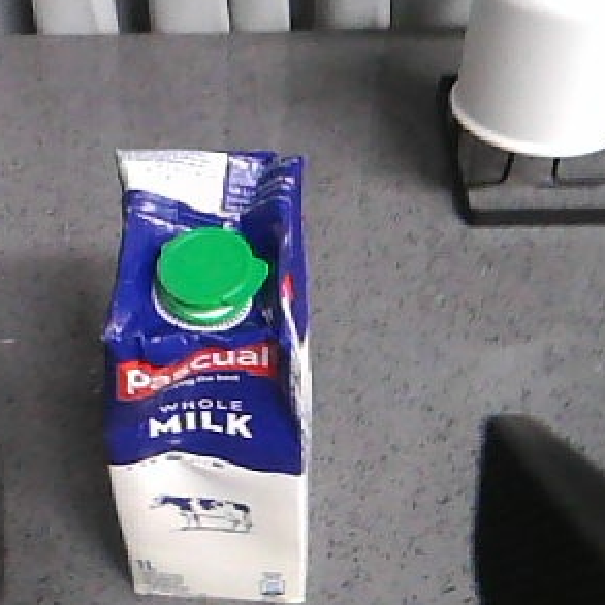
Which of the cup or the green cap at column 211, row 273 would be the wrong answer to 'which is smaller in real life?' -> The cup
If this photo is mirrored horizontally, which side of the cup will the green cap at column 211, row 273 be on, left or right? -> Right
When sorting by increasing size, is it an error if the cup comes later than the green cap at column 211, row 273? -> No
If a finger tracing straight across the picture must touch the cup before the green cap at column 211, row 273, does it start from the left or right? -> Right
